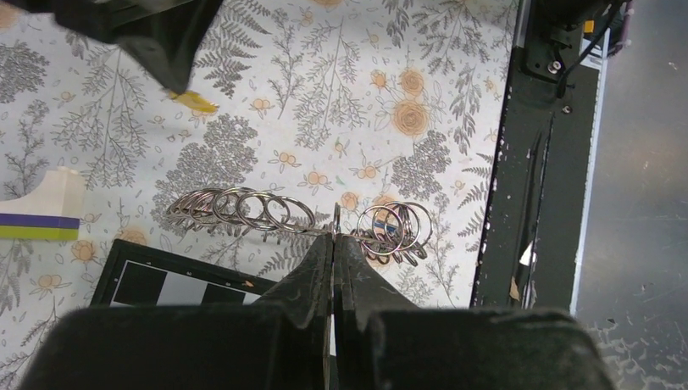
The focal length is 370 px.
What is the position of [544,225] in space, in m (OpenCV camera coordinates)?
(0.232, 0.036, 0.419)

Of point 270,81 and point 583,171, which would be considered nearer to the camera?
point 270,81

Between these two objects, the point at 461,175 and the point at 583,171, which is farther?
the point at 583,171

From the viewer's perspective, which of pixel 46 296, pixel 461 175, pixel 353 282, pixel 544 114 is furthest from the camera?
pixel 544 114

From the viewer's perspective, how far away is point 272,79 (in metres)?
0.38

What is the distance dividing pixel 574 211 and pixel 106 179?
0.51 metres

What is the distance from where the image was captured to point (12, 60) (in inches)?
13.13

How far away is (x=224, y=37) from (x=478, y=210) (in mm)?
330

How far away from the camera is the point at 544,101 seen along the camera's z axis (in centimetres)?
44.0

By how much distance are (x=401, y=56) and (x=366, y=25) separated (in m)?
0.05

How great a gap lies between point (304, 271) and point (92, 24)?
0.391ft

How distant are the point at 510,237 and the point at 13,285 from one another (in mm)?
488

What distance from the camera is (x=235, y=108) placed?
369 millimetres

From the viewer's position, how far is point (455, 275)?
0.40 meters

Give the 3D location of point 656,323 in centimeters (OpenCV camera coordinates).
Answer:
(37.9, 15.6, 43.6)

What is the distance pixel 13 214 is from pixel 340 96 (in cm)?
30.7

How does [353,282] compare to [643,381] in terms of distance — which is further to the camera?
[643,381]

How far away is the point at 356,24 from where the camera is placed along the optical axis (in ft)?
1.33

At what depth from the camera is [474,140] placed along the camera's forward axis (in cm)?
41.8

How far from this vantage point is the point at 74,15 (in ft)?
0.43

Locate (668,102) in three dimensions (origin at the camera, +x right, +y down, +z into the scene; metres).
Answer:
(0.430, -0.123, 0.478)

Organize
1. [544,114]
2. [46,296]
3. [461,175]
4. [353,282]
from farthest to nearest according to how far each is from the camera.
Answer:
[544,114] > [461,175] > [46,296] > [353,282]

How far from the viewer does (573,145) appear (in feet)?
1.44
